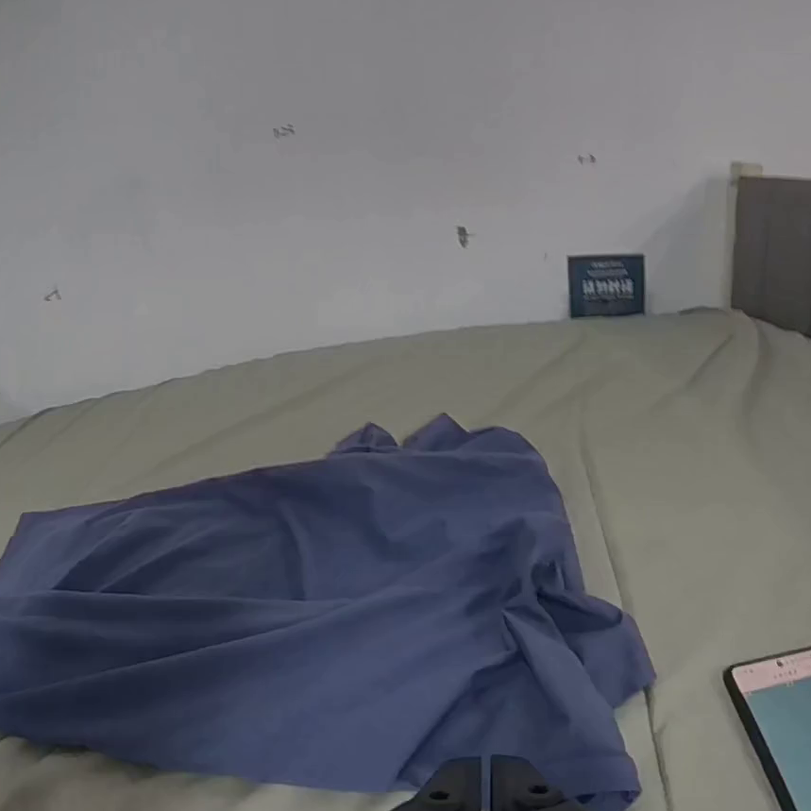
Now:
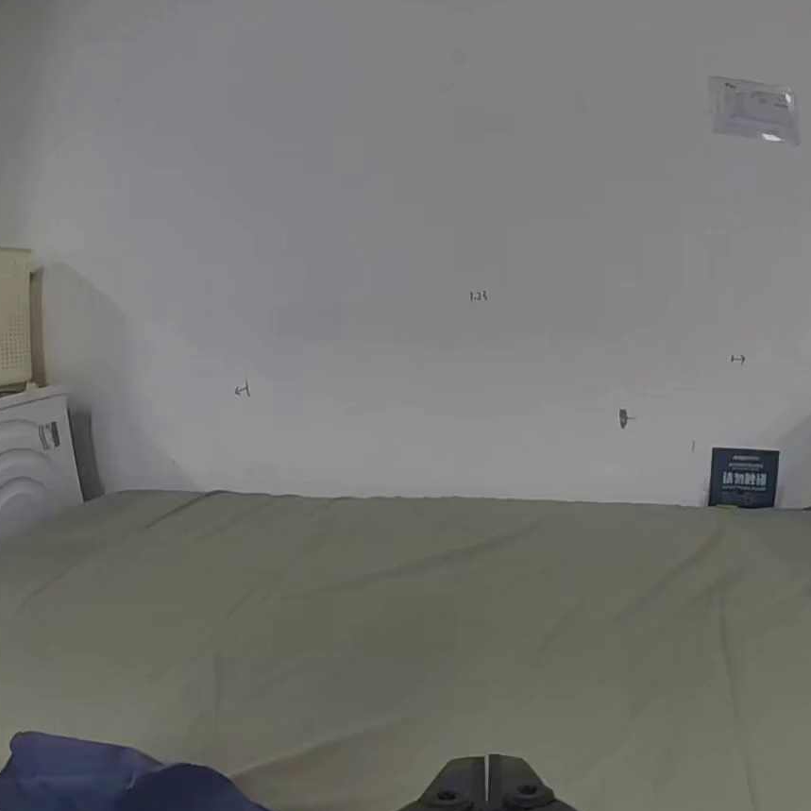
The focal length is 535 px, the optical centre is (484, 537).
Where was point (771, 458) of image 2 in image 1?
[636, 263]
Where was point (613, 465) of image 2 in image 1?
[458, 290]
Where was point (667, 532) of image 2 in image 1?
[519, 347]
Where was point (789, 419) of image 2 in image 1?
[651, 220]
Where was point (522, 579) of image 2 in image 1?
[348, 420]
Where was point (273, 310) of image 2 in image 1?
[68, 200]
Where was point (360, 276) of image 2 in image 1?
[152, 139]
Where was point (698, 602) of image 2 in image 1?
[553, 414]
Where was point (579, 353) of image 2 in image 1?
[403, 173]
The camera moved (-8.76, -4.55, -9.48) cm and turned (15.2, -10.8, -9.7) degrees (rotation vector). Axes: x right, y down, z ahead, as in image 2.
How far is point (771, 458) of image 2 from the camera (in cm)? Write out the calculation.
Match in image 1: (636, 263)
Lens distortion: too large to triangulate
Estimated depth ~ 116.8 cm
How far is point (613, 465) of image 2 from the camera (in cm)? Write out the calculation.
Match in image 1: (458, 290)
Lens distortion: too large to triangulate
Estimated depth ~ 123.3 cm
